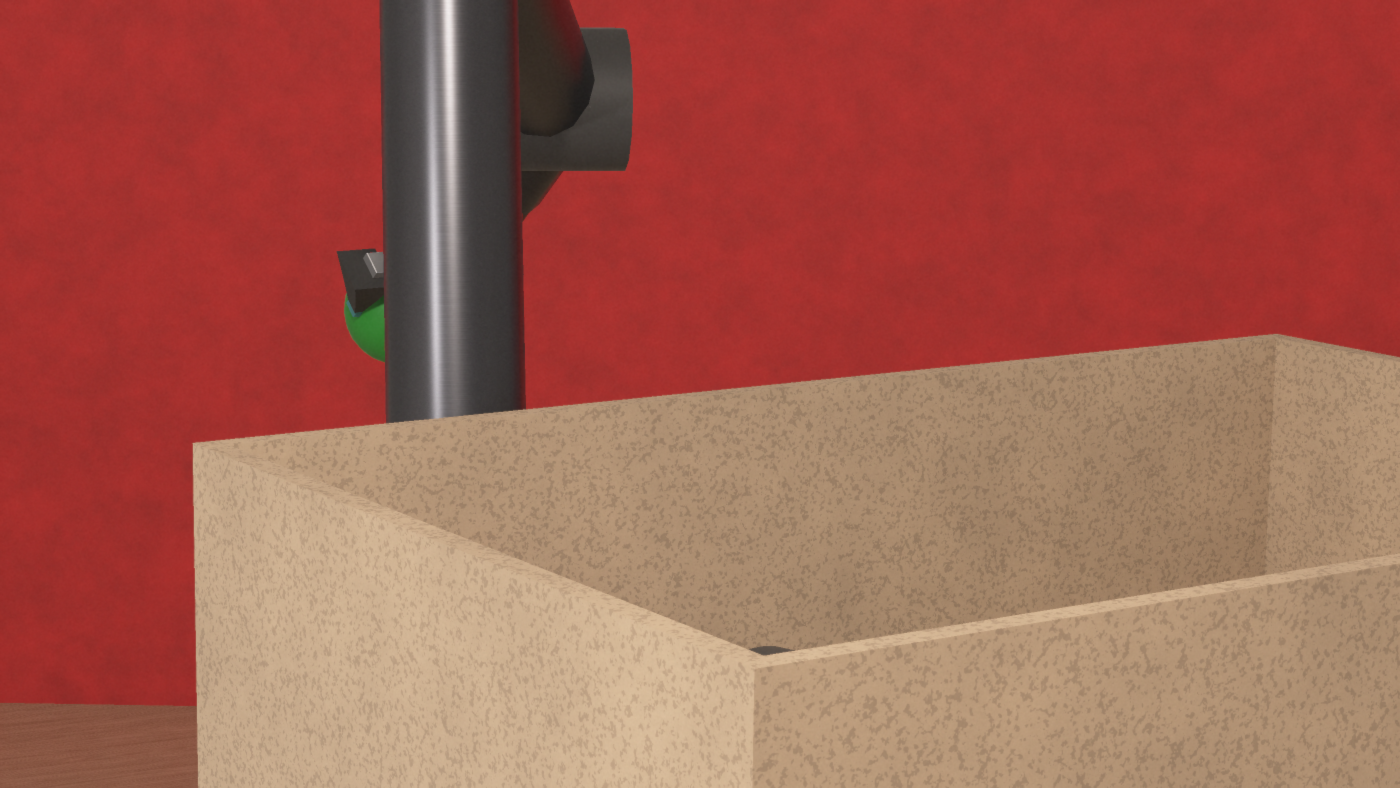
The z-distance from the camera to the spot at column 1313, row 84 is 4.25 m.
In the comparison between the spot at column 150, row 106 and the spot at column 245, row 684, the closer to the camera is the spot at column 245, row 684.
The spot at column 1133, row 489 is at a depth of 1.48 m.
